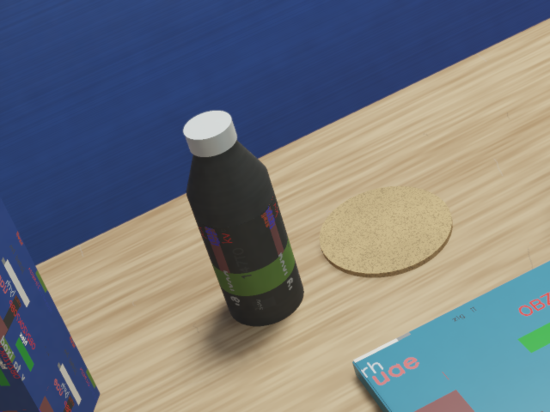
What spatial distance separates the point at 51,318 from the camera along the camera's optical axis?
0.62 m

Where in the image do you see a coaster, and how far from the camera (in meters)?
(386, 232), 0.730 meters

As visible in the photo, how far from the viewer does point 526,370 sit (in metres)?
0.59

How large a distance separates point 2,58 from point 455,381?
0.53 metres

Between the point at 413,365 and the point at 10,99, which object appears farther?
the point at 10,99

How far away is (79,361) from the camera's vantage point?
0.65 metres

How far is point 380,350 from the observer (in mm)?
631

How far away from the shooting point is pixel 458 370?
1.980 ft

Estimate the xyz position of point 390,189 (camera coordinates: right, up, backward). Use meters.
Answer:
(0.085, 0.012, -0.767)

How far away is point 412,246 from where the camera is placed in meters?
0.71

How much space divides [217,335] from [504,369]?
197mm

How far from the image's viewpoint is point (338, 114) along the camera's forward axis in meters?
1.11

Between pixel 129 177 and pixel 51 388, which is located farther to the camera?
pixel 129 177

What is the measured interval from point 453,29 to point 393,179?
39.7cm

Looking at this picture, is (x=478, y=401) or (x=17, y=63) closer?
(x=478, y=401)

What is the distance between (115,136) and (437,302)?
44.9 centimetres

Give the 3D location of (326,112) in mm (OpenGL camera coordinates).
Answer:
(54, 100, -1105)

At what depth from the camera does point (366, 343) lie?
656 millimetres
